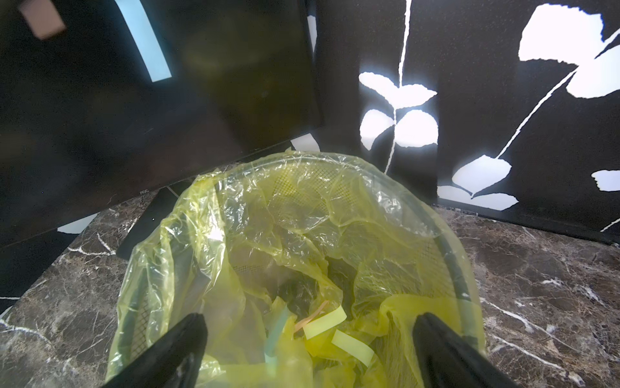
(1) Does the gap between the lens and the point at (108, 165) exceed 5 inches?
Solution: Yes
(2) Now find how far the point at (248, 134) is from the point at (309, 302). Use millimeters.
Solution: 278 millimeters
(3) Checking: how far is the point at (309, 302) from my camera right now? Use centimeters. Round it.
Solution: 38 centimeters
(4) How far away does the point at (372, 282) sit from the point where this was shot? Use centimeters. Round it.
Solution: 27 centimeters
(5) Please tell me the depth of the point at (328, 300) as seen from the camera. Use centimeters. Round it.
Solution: 35 centimeters
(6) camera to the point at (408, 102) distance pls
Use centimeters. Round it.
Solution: 36 centimeters
